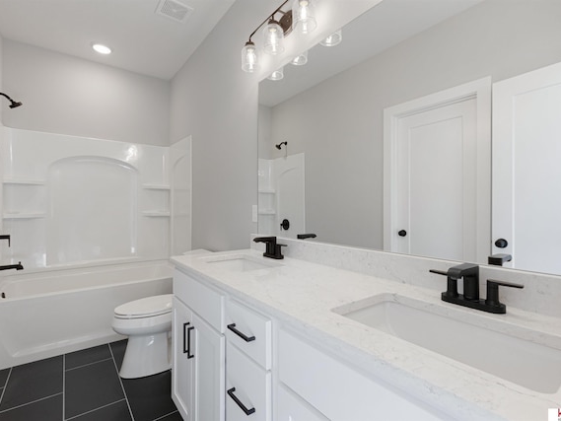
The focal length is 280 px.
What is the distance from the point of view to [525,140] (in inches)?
32.3

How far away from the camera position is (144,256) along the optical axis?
343 cm

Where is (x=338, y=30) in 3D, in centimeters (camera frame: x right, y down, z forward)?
(29, -89, 138)

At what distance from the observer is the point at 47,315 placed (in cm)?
227

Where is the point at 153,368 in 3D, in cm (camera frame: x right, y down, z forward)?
(-92, 115, 202)

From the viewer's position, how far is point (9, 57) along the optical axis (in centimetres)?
275

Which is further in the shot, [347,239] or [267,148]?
[267,148]

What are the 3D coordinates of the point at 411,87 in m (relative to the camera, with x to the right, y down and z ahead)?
(0.52, -0.49, 1.11)

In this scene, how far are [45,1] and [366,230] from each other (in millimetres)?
3067

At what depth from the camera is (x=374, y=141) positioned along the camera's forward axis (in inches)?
49.8

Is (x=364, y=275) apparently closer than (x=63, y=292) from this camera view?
Yes

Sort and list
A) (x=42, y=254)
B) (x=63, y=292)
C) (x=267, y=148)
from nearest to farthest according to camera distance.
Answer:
(x=267, y=148) → (x=63, y=292) → (x=42, y=254)

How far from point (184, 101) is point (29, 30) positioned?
1457 millimetres

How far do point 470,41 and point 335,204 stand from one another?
0.83 metres

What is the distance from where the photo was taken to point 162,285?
282 centimetres

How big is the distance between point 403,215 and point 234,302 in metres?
0.76

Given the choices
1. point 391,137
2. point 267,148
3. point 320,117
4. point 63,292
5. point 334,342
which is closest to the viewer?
point 334,342

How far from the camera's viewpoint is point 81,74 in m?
3.12

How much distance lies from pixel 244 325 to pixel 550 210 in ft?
3.25

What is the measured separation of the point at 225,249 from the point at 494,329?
6.32ft

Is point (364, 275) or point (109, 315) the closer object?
point (364, 275)

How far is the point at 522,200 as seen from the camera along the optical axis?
83 cm

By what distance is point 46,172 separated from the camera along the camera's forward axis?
292cm
